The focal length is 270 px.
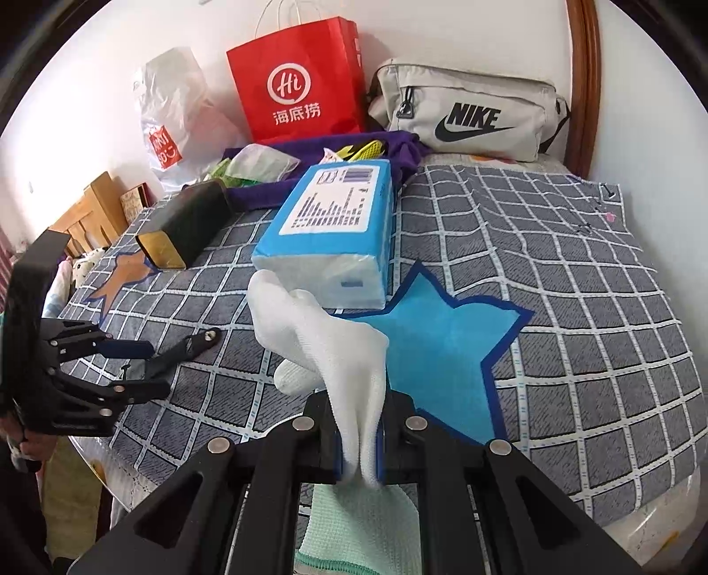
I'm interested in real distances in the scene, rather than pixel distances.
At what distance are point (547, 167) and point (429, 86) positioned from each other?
10.13 inches

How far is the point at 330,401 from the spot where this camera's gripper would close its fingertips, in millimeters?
36

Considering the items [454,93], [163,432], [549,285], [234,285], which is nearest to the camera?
[163,432]

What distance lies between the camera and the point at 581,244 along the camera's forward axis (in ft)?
0.711

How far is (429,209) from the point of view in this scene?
281 millimetres

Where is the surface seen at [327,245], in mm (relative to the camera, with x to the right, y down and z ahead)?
(-20, -36, 171)

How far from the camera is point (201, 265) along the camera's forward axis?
0.277m

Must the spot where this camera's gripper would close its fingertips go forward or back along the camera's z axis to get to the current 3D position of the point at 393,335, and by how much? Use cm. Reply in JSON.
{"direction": "forward", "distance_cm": 5.3}

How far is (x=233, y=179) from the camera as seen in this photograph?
370 mm

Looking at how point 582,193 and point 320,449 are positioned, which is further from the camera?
point 582,193

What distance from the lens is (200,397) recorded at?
16.9cm

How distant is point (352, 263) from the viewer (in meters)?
0.170

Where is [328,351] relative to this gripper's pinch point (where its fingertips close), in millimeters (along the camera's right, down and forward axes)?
(-13, -17, -26)

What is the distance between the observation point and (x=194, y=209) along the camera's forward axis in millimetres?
272

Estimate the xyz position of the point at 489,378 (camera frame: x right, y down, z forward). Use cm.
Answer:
(7.9, 4.7, 14.8)

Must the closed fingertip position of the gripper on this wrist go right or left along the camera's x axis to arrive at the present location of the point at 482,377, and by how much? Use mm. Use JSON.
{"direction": "right", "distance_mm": 73}

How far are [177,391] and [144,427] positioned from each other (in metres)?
0.047

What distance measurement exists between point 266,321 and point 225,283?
157mm

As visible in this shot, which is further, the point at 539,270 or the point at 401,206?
the point at 401,206

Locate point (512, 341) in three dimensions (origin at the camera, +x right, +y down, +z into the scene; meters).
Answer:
(0.101, 0.027, 0.159)

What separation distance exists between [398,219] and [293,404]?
0.204 meters

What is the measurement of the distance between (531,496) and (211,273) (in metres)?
0.309

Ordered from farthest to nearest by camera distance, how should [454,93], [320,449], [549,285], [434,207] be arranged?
1. [454,93]
2. [434,207]
3. [549,285]
4. [320,449]

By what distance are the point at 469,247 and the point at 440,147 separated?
281 millimetres

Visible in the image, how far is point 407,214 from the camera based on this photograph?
0.279m

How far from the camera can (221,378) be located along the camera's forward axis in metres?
0.177

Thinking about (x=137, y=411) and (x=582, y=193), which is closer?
(x=137, y=411)
